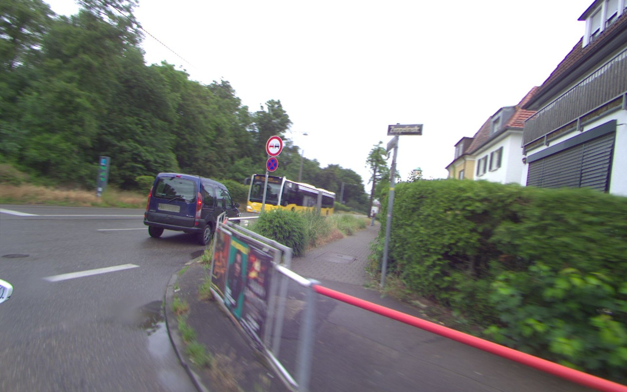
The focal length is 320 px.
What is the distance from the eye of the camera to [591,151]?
7536 millimetres

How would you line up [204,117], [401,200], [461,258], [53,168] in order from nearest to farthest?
[461,258], [401,200], [53,168], [204,117]

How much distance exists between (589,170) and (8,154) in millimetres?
25245

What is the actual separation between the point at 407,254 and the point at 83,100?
71.0ft

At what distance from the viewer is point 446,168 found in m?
41.5

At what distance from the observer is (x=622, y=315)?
10.4 feet

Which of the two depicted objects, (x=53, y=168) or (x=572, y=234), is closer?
(x=572, y=234)

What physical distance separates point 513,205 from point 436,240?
1.21m

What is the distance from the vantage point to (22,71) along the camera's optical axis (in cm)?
2148

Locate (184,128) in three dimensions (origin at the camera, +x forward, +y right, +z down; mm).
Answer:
(31739, -12874, -7218)

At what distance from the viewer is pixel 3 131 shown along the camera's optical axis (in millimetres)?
17548

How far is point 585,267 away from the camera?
323 cm

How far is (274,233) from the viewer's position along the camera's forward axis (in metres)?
7.84

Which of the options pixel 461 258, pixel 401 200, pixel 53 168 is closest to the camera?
pixel 461 258

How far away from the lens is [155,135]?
87.8 feet

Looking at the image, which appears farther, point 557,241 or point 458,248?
point 458,248

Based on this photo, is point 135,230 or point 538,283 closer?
point 538,283

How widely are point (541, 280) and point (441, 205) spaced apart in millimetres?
1697

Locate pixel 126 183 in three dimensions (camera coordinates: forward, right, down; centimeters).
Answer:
(2537, -1481, -159)

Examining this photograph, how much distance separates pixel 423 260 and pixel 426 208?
814 millimetres

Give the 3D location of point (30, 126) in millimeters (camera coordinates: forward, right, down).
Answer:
(18634, -16458, -4331)

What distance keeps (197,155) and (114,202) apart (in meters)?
17.0

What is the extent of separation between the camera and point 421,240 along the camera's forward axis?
5270mm
